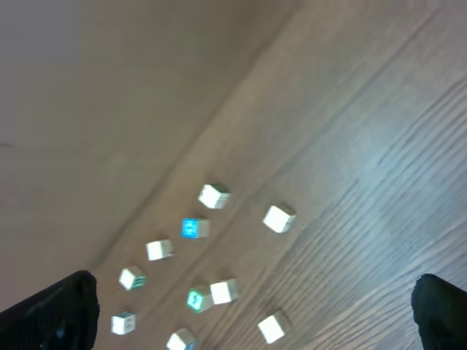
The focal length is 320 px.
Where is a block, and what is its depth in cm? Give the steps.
Position in the image: (281, 215)
Edge pixels: (273, 230), (285, 207)
Size in pixels = sqrt((285 - 273)**2 + (230 - 207)**2) = 26 px
Actual size ~ 3.8 cm
Distance = focal length * actual size / size in pixels = 320 * 3.8 / 26 = 46.8 cm
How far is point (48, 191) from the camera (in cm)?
46.1
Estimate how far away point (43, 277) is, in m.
0.626
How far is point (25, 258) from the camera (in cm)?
54.5
